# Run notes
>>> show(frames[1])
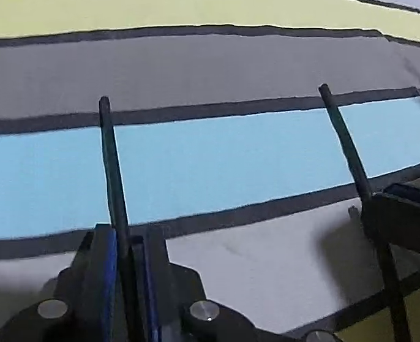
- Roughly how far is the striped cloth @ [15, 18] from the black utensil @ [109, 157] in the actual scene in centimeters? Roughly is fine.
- 10 cm
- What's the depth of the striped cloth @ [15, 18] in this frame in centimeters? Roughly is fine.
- 17 cm
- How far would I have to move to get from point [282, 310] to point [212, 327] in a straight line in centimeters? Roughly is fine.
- 6 cm
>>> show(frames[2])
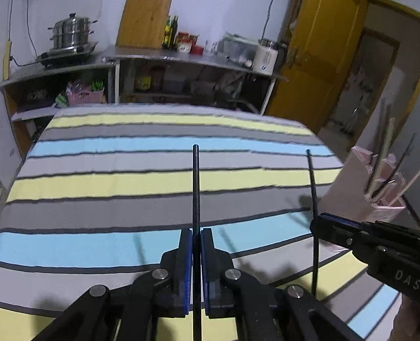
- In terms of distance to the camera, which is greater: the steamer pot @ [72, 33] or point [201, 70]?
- Point [201, 70]
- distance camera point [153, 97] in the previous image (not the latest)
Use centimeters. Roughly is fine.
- 16 cm
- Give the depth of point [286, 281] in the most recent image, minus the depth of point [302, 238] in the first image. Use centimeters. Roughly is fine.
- 7 cm
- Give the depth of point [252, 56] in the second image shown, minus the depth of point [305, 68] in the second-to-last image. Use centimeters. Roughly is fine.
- 108 cm
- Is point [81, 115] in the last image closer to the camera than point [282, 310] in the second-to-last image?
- No
